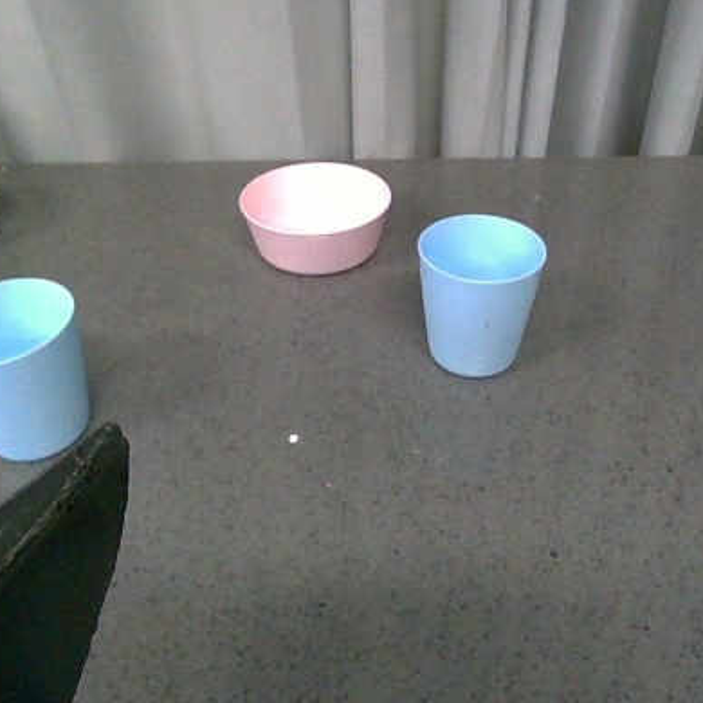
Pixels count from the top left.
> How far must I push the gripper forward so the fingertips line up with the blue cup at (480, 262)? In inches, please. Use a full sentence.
Along the gripper's pointing direction, the blue cup at (480, 262) lies ahead of the fingertips by 13.5 inches.
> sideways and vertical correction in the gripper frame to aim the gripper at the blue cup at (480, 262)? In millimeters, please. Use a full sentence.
The sideways and vertical offset from the gripper's axis to the blue cup at (480, 262) is 69 millimeters right and 160 millimeters down.
